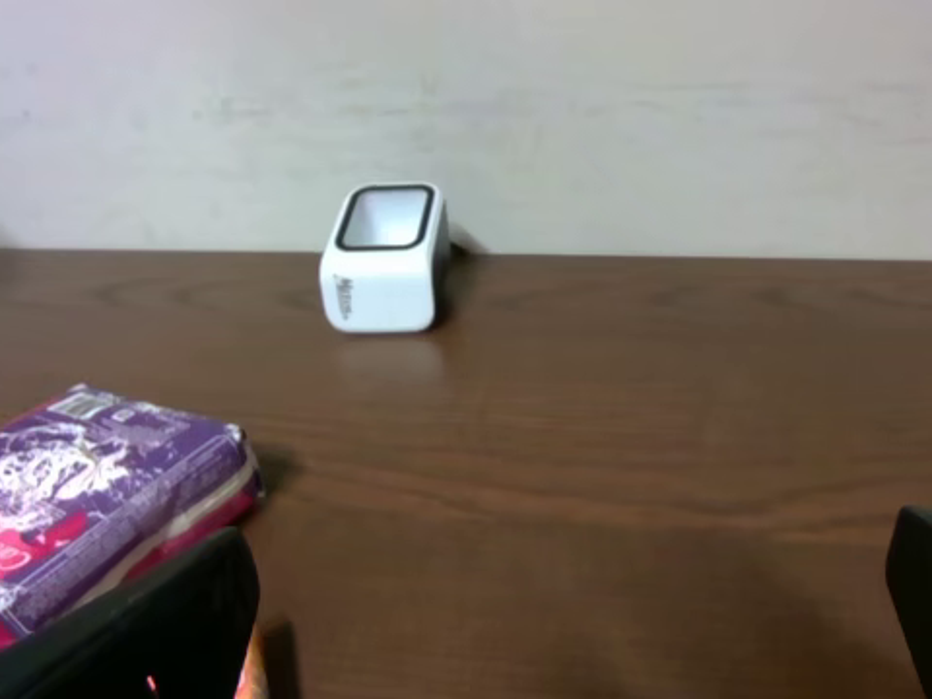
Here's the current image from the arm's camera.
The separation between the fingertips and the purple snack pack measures 0.273 m.
